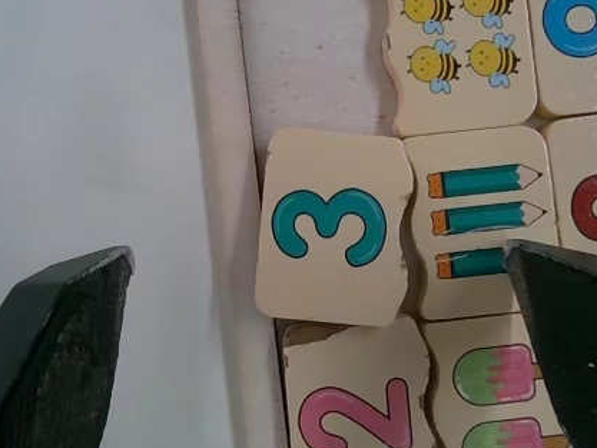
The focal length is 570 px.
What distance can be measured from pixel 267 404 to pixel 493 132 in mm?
69

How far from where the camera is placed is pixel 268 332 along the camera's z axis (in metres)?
0.112

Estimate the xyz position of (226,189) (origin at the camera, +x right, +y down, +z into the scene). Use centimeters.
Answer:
(-1.4, -0.7, 11.3)

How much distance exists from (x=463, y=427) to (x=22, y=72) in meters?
0.113

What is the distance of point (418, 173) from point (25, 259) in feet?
0.265

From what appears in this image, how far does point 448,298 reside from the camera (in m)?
0.111

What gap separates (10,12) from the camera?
11.1 cm

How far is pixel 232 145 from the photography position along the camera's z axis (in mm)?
112

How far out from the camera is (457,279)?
4.38 inches

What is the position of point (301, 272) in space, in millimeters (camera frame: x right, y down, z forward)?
(0, 9, 107)

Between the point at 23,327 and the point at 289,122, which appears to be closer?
the point at 23,327

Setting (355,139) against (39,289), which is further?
(355,139)

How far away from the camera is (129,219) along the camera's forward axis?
4.45 inches

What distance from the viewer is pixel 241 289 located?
113 millimetres

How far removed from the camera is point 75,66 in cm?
11.2

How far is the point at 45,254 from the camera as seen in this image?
0.369 ft

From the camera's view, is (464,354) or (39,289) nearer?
(39,289)

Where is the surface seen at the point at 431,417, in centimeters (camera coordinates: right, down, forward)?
(2.5, 3.7, 11.2)

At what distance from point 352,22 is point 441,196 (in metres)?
0.039

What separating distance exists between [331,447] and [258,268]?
0.037 m

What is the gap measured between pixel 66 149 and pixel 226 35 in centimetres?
4.0
